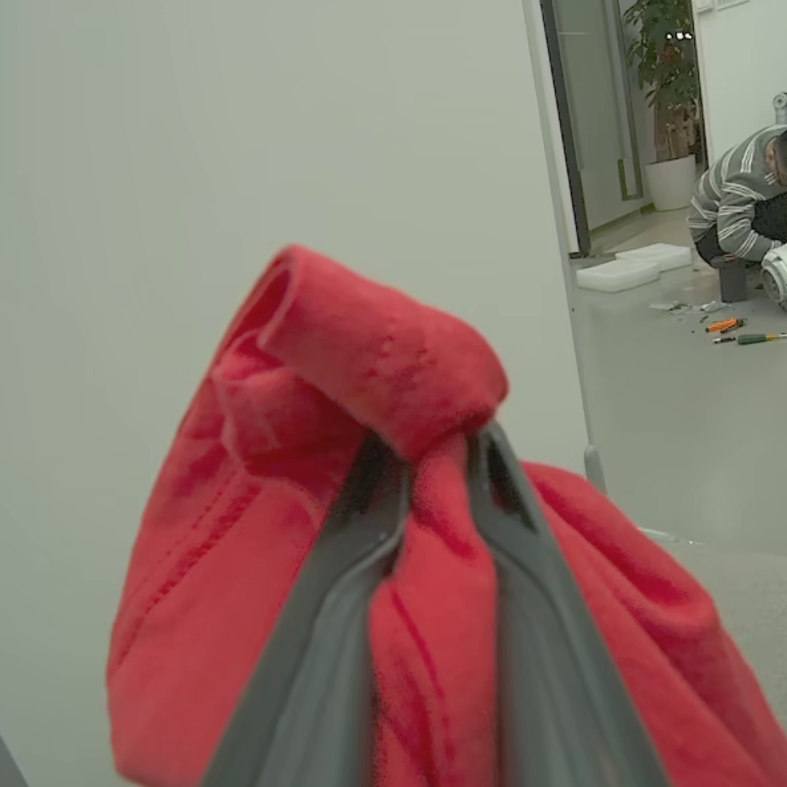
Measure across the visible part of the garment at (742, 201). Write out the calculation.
True size ≈ 48.4 cm
Edges: (732, 149), (755, 260)
Size in the image = sqrt((755 - 732)^2 + (260 - 149)^2) = 113 px
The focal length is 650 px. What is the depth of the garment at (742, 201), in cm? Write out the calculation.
Depth = focal length * true size / size in the image = 650 * 48.4 / 113 = 278.4 cm
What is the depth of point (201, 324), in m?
0.615
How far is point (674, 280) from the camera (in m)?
3.333
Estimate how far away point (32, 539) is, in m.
0.513
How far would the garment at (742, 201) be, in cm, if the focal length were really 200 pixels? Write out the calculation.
Depth = focal length * true size / size in the image = 200 * 48.4 / 113 = 85.7 cm
